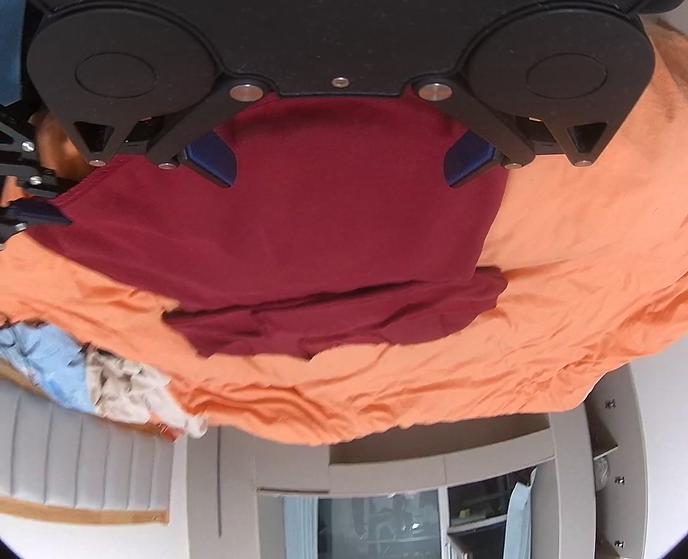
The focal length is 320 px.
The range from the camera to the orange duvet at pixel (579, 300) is 488 mm.
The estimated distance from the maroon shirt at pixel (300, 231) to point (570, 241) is 243 mm.
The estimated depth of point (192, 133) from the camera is 76 mm.
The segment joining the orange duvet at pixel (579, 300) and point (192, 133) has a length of 659 mm.
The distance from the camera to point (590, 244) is 239 mm.
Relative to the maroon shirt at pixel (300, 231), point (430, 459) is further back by 1297 mm.
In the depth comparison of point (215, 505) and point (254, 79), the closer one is point (254, 79).
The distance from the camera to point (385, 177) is 186 mm.
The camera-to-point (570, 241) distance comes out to 241 mm.
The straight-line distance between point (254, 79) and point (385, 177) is 137 mm.
